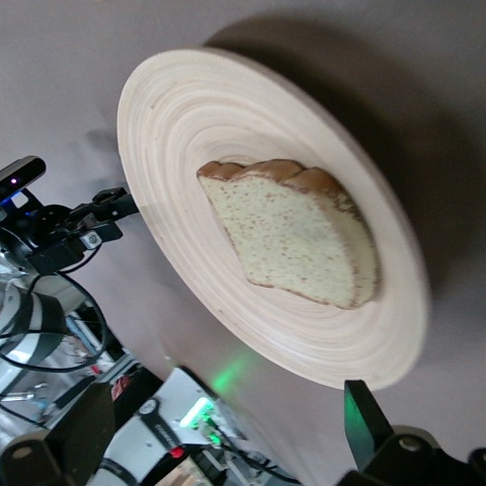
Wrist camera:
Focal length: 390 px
[request] Is the target, the plate at pixel (196,106), left or right of where the fingers are?
[reply] left
[request] Should the gripper go up or down in the onboard camera view so it's aimed squarely at the slice at pixel (296,228)?
[reply] up
[request] How far should the end effector advance along its axis to be level with the slice at pixel (296,228)? Roughly is fine.
[reply] 0.09 m
[request] Sideways, where's the slice at pixel (296,228) compared to the fingertips? Roughly is fine.
[reply] right 0.04 m
[request] How far should I advance the hand so its fingertips are level with the plate at pixel (196,106)? Roughly is fine.
[reply] 0.12 m
[request] My hand camera: how far up or down to the plate at pixel (196,106) from my aim? Roughly is fine.
[reply] up 0.14 m
